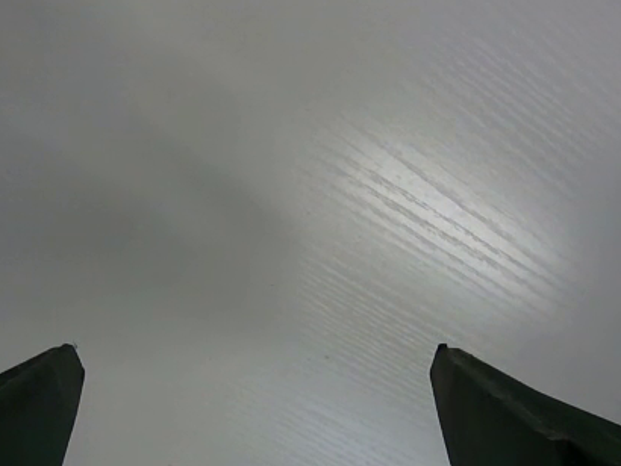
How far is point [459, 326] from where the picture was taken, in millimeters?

Around 256 millimeters.

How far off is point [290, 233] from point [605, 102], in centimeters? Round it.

Around 14 centimeters.

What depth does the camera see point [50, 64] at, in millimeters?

Around 214 millimeters.

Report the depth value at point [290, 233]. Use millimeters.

Around 238 millimeters.

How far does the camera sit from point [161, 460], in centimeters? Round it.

Around 25 centimeters.

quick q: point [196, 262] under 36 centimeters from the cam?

Yes.

